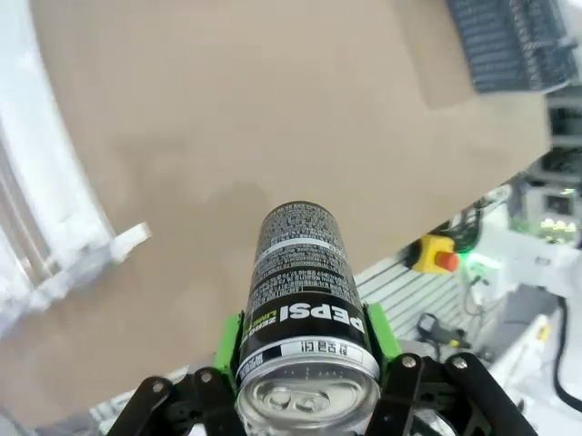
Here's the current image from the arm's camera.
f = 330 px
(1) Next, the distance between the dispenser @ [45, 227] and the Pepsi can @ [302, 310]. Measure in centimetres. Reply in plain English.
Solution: Straight line: 29.6 centimetres.
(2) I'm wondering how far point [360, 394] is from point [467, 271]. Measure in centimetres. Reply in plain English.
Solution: 74.6 centimetres
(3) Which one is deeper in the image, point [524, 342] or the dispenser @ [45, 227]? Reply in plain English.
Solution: Point [524, 342] is the farther one.
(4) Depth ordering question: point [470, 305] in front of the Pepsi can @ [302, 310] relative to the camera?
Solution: No.
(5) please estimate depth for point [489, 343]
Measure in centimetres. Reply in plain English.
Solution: Its depth is about 90.2 centimetres.
